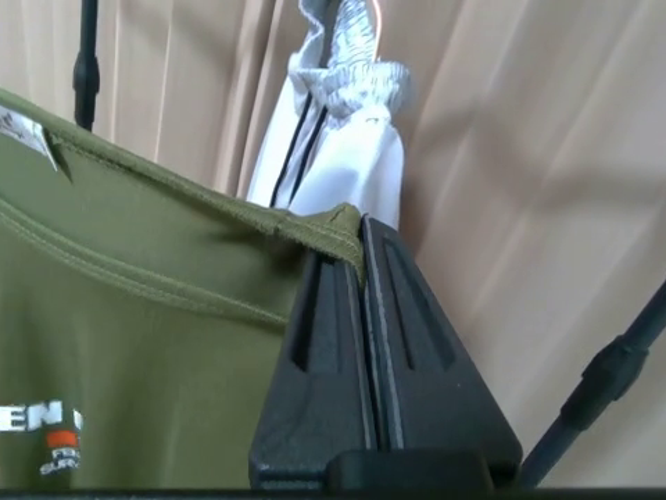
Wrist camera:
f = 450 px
How far is the spot at 533,24 away from the spot at 557,213? [millimetres] No need to be exact. Answer in JSON. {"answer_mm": 224}
Give me the depth of the spot at 537,200. [millimetres] No need to be exact. Answer in JSON. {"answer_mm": 574}
Depth of the spot at 507,282 from the viewer? [millimetres] No need to be exact. Answer in JSON. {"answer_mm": 638}
Is it the spot at 526,396 or the spot at 557,213 that's farther from the camera? Answer in JSON. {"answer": "spot at 526,396"}
Which one is closer to the lens, the spot at 533,24 or the spot at 508,206, in this image? Answer in JSON. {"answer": "spot at 533,24"}
Could you estimate how far the spot at 453,25 is from the camera? [millimetres] No need to be exact. Answer in JSON. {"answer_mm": 525}
What's the 3D distance the spot at 507,282 to the spot at 508,206? [millimetres] No need to be exact. Answer in JSON. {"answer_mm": 114}
How far would I have to move to get from the spot at 537,200 to the spot at 526,396 in a straight line? [millimetres] No need to be exact. Answer in JSON. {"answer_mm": 317}
